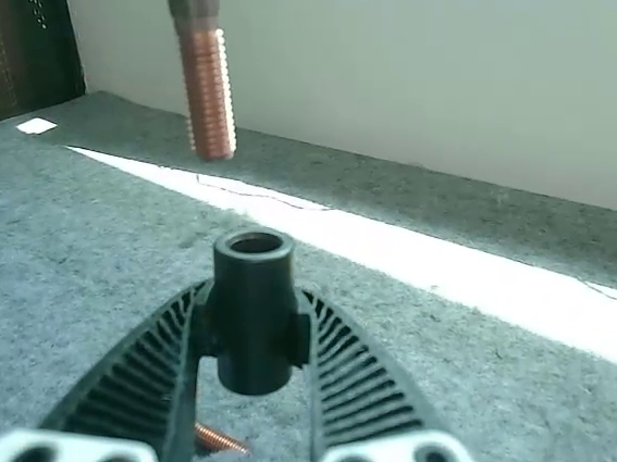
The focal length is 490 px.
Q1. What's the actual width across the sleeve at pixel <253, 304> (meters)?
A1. 0.021

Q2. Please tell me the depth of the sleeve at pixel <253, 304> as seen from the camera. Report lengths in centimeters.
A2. 11.0

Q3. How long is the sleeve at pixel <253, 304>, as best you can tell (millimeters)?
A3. 40

